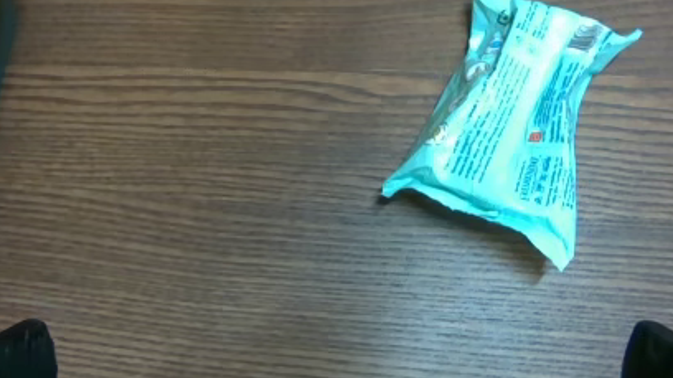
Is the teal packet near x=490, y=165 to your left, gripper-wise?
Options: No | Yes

No

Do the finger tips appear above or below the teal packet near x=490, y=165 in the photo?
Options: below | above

below

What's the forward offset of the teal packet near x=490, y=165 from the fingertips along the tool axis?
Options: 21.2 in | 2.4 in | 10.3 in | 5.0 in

5.0 in

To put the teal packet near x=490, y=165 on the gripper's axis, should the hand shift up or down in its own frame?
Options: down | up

down

